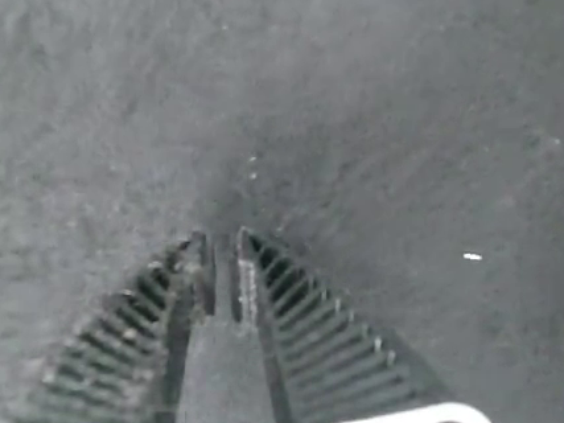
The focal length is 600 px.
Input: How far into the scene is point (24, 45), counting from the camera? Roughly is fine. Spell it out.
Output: one hundred twelve millimetres
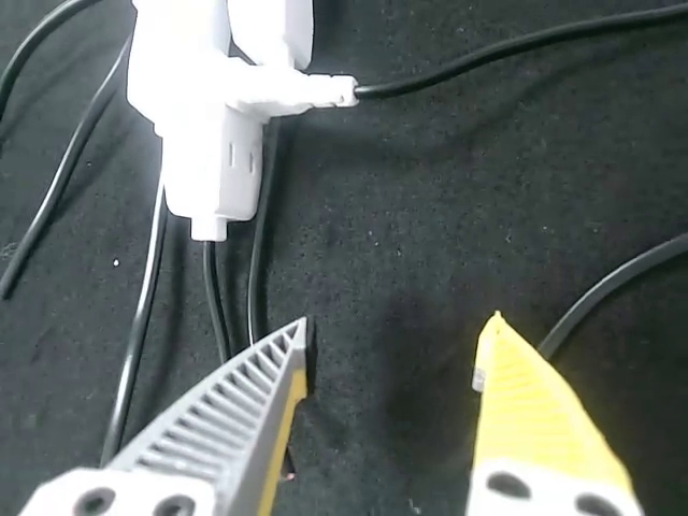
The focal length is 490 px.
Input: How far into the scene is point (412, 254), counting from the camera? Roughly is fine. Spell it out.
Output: one hundred fifty-two millimetres
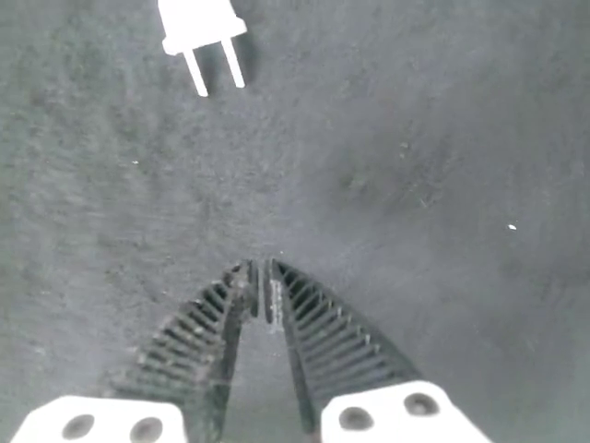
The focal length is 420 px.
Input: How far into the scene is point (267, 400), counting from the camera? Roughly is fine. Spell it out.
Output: one hundred eighty-two millimetres
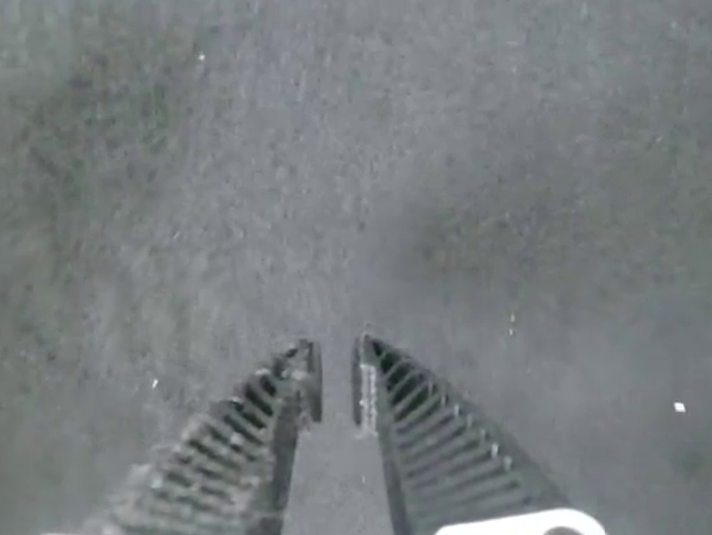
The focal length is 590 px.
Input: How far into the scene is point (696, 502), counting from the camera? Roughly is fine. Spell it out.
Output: one hundred sixty-four millimetres
